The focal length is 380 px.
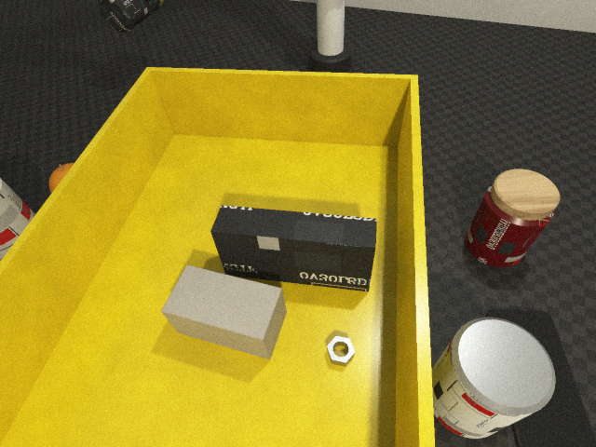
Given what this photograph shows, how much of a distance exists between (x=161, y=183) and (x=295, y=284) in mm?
278

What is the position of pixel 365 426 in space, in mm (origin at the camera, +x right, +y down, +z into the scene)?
(65, 195, 361)

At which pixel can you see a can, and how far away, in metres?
(491, 378), 0.280 metres

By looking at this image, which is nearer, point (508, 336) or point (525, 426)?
point (508, 336)

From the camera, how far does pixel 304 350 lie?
410mm

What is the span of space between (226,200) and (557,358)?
0.44 metres

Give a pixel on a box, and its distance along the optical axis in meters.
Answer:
[226, 311], 0.379 meters

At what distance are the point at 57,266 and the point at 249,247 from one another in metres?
0.22

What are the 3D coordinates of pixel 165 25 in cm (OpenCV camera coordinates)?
(-32.8, -48.9, 93.1)

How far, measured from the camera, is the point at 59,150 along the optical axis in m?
0.66

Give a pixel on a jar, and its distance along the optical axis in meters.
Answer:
(511, 217), 0.393 meters

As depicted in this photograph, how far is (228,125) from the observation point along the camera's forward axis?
0.63 m

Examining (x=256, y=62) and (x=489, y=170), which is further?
(x=256, y=62)

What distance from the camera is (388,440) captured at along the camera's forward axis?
13.87 inches

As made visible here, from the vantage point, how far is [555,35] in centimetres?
78.1

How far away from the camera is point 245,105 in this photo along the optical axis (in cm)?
58.9

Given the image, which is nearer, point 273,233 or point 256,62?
point 273,233

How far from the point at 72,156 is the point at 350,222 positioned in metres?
0.51

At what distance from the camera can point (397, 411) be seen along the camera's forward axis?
358 mm

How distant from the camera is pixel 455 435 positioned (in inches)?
13.94
